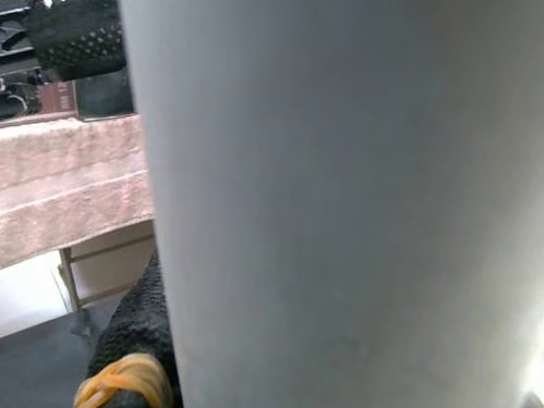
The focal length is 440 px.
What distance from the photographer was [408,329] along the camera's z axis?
0.047 meters

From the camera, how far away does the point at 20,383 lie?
22.4 cm

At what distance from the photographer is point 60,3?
0.549 feet

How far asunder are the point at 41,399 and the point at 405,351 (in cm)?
22.5

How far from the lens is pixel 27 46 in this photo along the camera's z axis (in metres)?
0.168

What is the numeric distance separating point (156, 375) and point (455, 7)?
56 millimetres

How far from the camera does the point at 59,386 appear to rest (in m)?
0.224

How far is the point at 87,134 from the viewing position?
2.354 feet

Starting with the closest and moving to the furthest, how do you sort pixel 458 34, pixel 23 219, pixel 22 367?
pixel 458 34
pixel 22 367
pixel 23 219

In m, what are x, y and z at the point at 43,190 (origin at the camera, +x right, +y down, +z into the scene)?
(-0.375, -0.021, 0.709)

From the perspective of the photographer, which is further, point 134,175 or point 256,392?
point 134,175

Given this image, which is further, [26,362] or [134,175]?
[134,175]

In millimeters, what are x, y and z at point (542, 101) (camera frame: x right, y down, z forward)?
(24, -9, 39)

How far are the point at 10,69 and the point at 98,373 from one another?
0.520ft

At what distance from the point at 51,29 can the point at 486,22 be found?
0.174 metres

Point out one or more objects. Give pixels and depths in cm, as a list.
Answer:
- leg (349, 188): 4.1 cm

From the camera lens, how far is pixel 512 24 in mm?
36

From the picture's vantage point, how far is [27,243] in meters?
0.732
